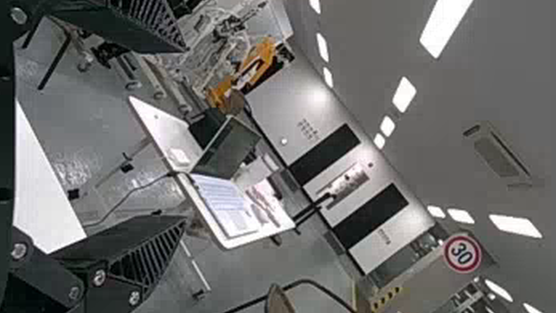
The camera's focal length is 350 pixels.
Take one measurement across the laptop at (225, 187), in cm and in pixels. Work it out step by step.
True span: about 34.2 cm
Edge pixels: (225, 122), (225, 231)
Span in the image = 231 - 122 = 109 px
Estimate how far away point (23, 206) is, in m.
0.40
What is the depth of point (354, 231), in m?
9.24
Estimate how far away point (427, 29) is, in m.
3.40
